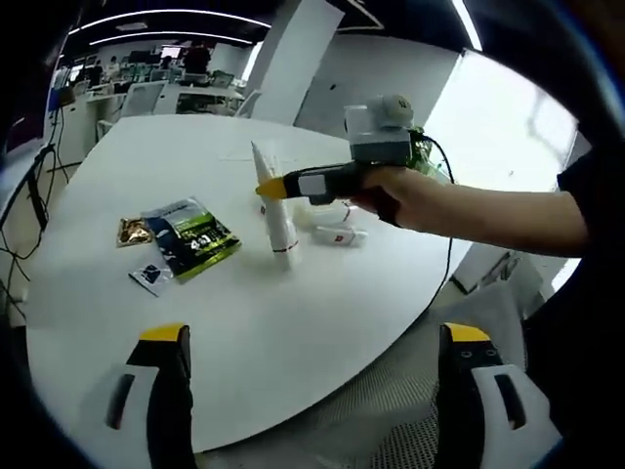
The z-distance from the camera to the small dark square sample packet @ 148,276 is 0.200 meters.
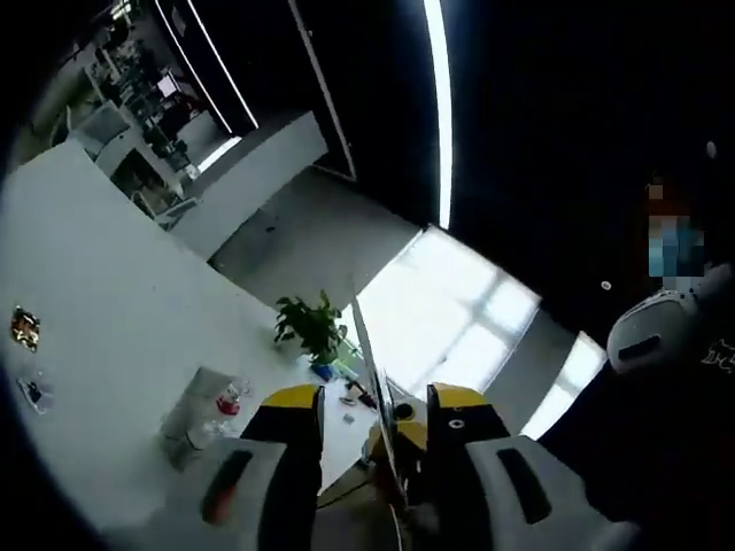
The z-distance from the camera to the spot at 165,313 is 0.462 meters.
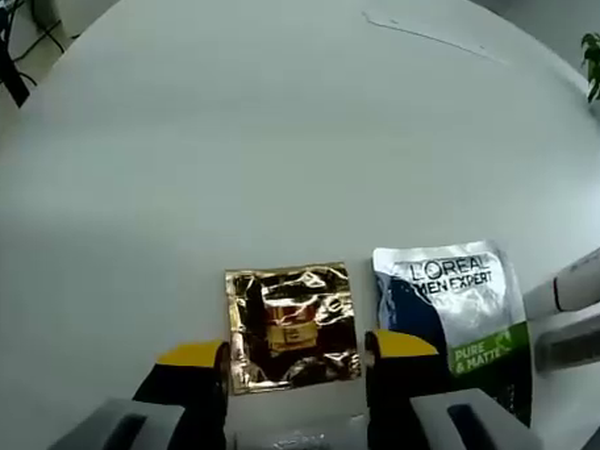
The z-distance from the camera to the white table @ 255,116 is 0.194 meters.
